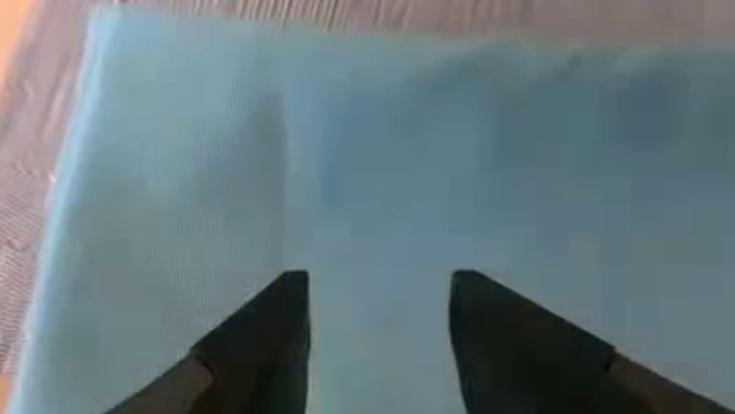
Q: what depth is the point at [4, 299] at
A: About 6.3 inches.
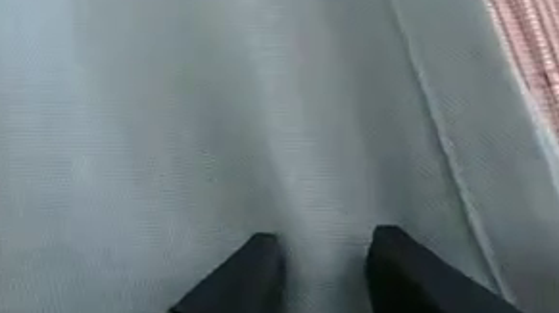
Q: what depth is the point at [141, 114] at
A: About 4.8 inches.
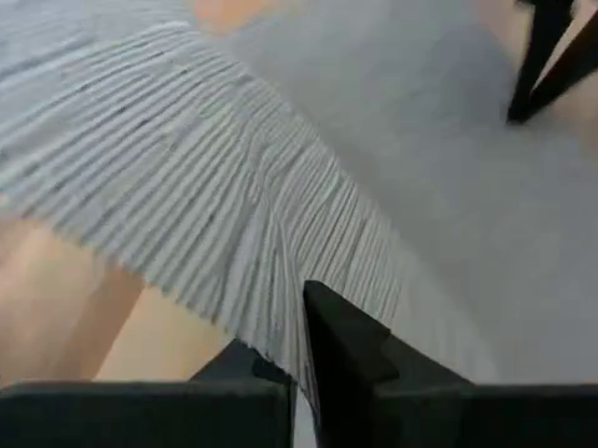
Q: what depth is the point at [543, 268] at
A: About 10.3 inches.
